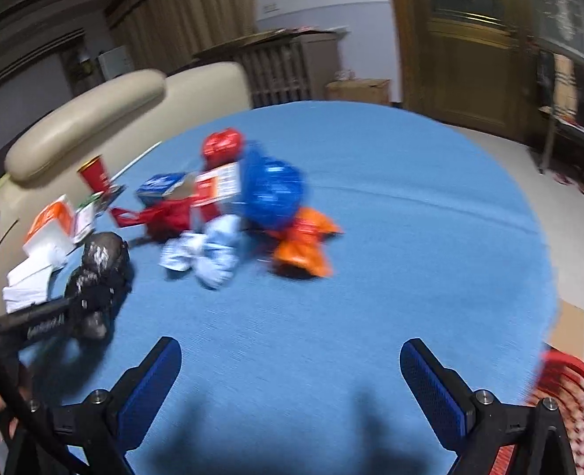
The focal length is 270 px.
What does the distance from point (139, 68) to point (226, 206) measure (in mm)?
4457

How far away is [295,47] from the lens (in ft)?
5.406

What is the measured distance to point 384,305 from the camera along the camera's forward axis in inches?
7.49

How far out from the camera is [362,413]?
13.5cm

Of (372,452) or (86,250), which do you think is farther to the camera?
(86,250)

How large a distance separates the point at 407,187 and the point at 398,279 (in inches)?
5.65

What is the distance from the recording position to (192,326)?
206mm

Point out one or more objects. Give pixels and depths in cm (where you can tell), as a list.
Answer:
- red mesh basket [570,417]
- orange bag [304,244]: 22.2 cm

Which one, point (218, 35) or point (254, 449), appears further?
point (218, 35)

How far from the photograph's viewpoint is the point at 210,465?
0.119m

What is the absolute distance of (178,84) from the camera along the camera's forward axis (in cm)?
71.9

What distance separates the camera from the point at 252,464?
0.390ft

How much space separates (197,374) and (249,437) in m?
0.063

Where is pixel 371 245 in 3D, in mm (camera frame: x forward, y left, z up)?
(240, -73, -7)

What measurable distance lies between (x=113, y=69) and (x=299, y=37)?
3.240 m

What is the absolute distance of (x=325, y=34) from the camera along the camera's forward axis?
5.837 ft

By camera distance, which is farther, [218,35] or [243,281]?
[218,35]

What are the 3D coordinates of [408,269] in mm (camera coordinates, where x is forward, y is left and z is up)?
(210, -97, -25)
